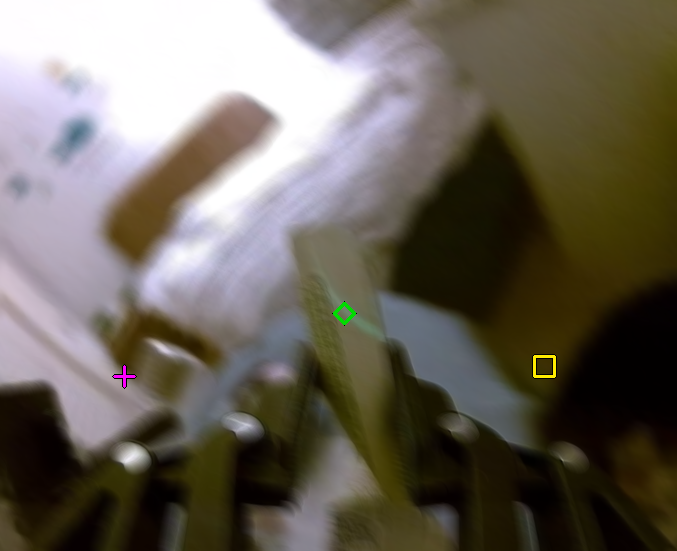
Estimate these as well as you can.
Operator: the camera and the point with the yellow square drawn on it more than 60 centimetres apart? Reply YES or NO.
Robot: YES
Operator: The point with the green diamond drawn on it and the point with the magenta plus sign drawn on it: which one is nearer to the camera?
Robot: Pretty sure it's the point with the green diamond drawn on it.
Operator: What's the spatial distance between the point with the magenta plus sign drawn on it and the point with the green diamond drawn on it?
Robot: The distance is about 222 centimetres.
